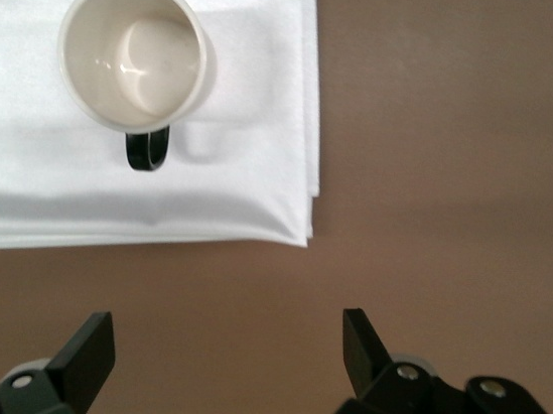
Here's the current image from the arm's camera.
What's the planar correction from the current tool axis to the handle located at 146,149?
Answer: Shift 6.6 centimetres left and 6.3 centimetres up.
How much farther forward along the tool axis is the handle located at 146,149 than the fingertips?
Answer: 12.4 centimetres in the pointing direction.
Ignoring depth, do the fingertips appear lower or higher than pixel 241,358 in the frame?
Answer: The fingertips are higher in the frame.
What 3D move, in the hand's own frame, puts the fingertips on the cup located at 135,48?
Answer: Move 8.6 centimetres left, 14.4 centimetres up and 17.5 centimetres forward.
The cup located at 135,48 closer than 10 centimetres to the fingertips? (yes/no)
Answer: No
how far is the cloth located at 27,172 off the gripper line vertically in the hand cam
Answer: The cloth located at 27,172 is 4.0 centimetres up.
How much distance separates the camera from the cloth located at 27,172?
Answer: Maybe 33.9 centimetres.
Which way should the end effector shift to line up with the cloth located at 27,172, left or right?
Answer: Left, that's it.
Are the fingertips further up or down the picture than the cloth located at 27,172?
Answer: The fingertips are further down in the picture.
